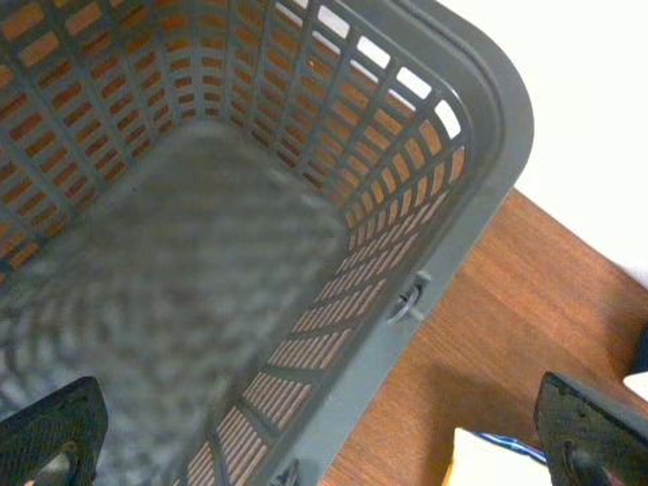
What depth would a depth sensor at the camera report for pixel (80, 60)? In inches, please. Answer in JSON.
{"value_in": 12.4}
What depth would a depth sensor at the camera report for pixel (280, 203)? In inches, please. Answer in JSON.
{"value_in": 19.0}
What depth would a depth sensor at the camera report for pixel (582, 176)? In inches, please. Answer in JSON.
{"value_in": 20.7}
